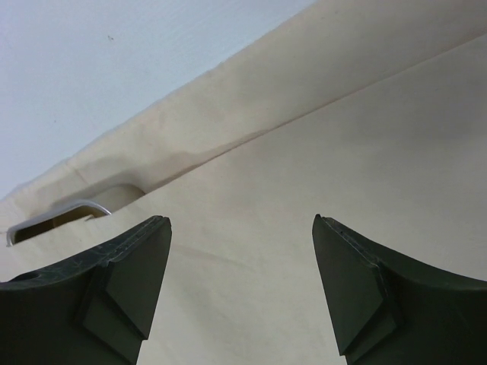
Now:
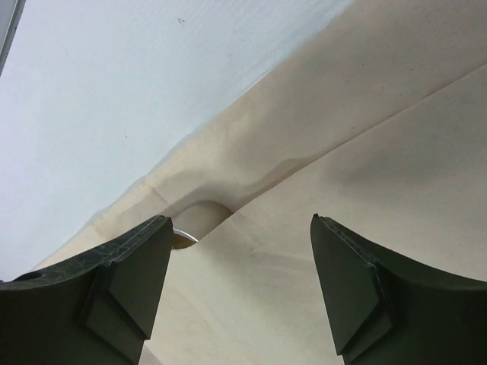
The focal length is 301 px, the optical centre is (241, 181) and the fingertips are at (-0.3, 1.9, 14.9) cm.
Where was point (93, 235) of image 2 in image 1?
[14, 207]
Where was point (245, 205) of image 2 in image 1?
[159, 188]
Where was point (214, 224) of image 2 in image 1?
[128, 202]
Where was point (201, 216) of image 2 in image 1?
[119, 195]
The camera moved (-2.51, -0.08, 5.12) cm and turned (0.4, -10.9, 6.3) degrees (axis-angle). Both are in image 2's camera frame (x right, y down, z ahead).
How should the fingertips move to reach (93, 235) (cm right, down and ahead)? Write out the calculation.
Same point in image 1: (14, 207)
Lens distortion: too large to triangulate
Estimated depth ≈ 29.8 cm
Right of the camera ≈ -14.8 cm
Down from the camera ≈ 5.4 cm
From the fingertips = (right, down, depth) − fingertips = (-14.8, 5.4, 29.8) − (-0.3, 1.9, 14.9) = (-14.5, 3.5, 14.9) cm
If I closed now, would that point be between the fingertips? no
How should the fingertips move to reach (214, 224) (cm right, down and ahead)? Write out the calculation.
Same point in image 1: (128, 202)
Lens distortion: small, but there's too little parallax to triangulate reliably
Estimated depth ≈ 20.0 cm
Right of the camera = (x − centre x) × depth / focal length = (214 − 241) × 20.0 / 301 = -1.8 cm
Down from the camera = (y − centre y) × depth / focal length = (224 − 181) × 20.0 / 301 = 2.9 cm
From the fingertips = (right, down, depth) − fingertips = (-1.8, 2.9, 20.0) − (-0.3, 1.9, 14.9) = (-1.5, 1.0, 5.1) cm
If I closed now, would that point be between the fingertips? no
